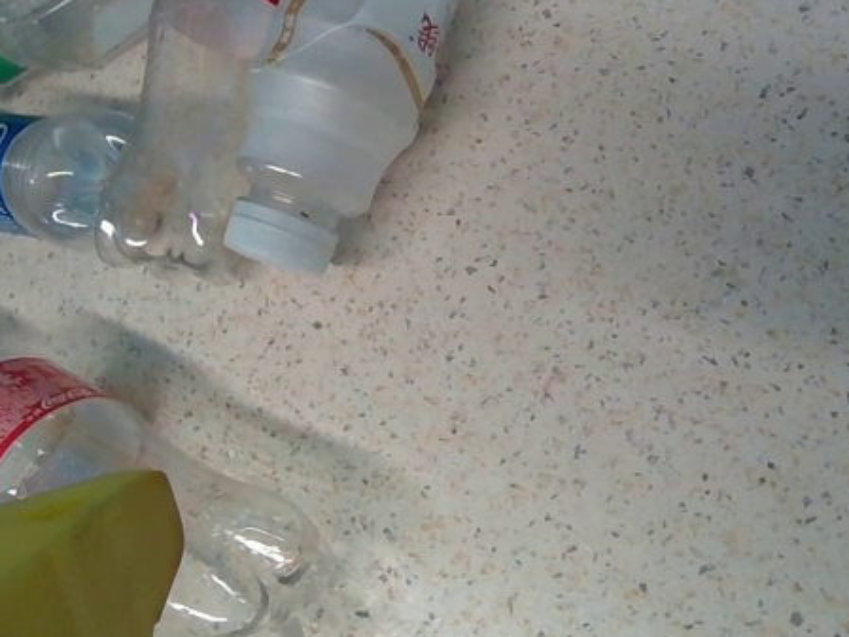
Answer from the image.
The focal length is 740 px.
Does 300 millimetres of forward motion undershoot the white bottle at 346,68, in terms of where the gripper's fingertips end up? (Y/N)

N

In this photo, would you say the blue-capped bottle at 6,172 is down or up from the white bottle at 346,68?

Down

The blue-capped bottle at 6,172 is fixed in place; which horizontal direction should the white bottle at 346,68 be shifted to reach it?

Left

